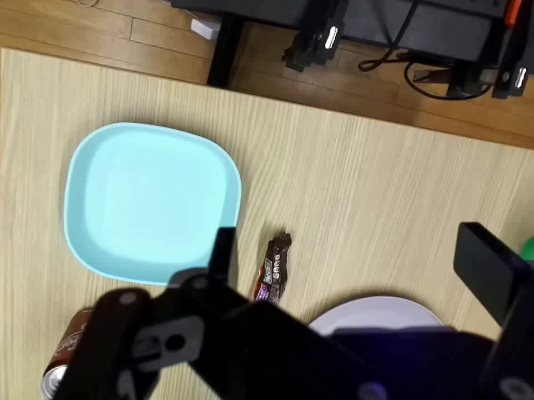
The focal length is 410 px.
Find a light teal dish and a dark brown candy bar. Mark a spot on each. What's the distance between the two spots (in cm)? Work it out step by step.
Light teal dish: pixel (154, 190), depth ≈ 47.6 cm
Dark brown candy bar: pixel (270, 285), depth ≈ 51.3 cm
Difference across the image ≈ 18.1 cm
Depth difference = 51.3 - 47.6 = 3.7 cm
Total distance = √(difference across the image² + depth difference²) = √(18.1² + 3.7²) = 18.5 cm
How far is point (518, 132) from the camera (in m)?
1.382
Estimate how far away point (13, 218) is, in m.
0.463
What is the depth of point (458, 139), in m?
0.518
